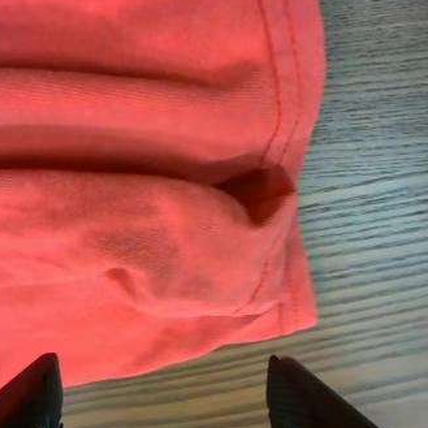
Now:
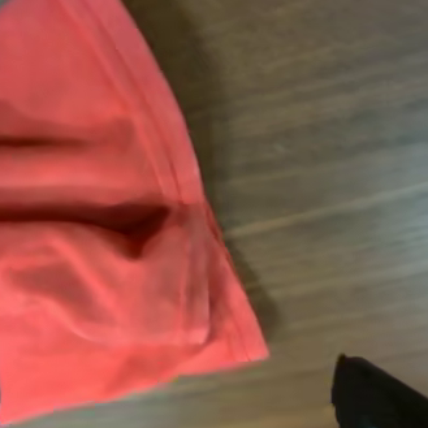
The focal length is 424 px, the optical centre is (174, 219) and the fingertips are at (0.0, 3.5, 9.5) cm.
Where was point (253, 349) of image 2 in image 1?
[303, 318]
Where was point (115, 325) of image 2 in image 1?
[198, 300]
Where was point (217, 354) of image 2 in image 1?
[267, 324]
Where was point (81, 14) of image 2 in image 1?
out of view
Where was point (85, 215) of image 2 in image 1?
[178, 170]
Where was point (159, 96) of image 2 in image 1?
[310, 41]
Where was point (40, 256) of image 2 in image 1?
[137, 217]
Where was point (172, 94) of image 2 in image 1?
[323, 38]
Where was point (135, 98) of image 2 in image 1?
[284, 38]
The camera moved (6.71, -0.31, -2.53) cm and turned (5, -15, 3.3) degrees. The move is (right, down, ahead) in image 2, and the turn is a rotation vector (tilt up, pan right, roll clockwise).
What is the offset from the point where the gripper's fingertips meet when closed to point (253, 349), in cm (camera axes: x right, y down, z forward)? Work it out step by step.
Same point in image 1: (303, 318)
Lens distortion: small
Corrected for the turn = (303, 318) rotated by (-5, 15, -3.3) degrees = (452, 362)
Shift in x = 452 - 253 = 199 px
Pixels from centre = 452 - 174 = 278 px
Depth = (focal length * move right - pixels from centre * move ahead) / shift = (424 * 6.71 - 278 * (-2.53)) / 199 = (2845.04 - (-703.34)) / 199 = 3548.38 / 199 = 17.8 cm
Right of the camera = (x - centre x) * depth / focal length = (253 - 174) * 17.8 / 424 = 3.3 cm
Down from the camera = (y - centre y) * depth / focal length = (349 - 219) * 17.8 / 424 = 5.5 cm
Offset = (right, down, depth) - fingertips = (3.3, 5.5, 17.8) - (0.0, 3.5, 9.5) = (3.3, 2.0, 8.3) cm
Between the fingers? no
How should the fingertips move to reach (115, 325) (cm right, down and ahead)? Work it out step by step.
Same point in image 1: (198, 300)
Lens distortion: small
Corrected for the turn = (198, 300) rotated by (-5, 15, -3.3) degrees = (322, 340)
Shift in x = 322 - 115 = 207 px
Pixels from centre = 322 - 174 = 148 px
Depth = (focal length * move right - pixels from centre * move ahead) / shift = (424 * 6.71 - 148 * (-2.53)) / 207 = (2845.04 - (-374.44)) / 207 = 3219.48 / 207 = 15.6 cm
Right of the camera = (x - centre x) * depth / focal length = (115 - 174) * 15.6 / 424 = -2.2 cm
Down from the camera = (y - centre y) * depth / focal length = (325 - 219) * 15.6 / 424 = 3.9 cm
Offset = (right, down, depth) - fingertips = (-2.2, 3.9, 15.6) - (0.0, 3.5, 9.5) = (-2.2, 0.4, 6.1) cm
Between the fingers? no
